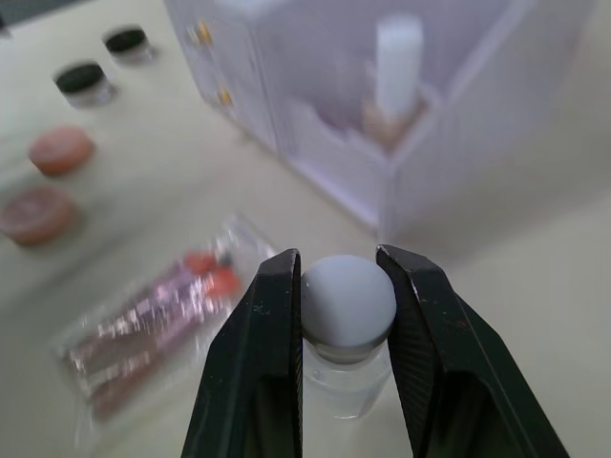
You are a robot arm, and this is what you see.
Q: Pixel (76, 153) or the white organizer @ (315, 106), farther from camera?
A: Pixel (76, 153).
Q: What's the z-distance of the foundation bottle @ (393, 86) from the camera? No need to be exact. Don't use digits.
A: Twenty centimetres.
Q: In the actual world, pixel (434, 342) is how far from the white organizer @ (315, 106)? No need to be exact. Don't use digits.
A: Twenty-three centimetres.
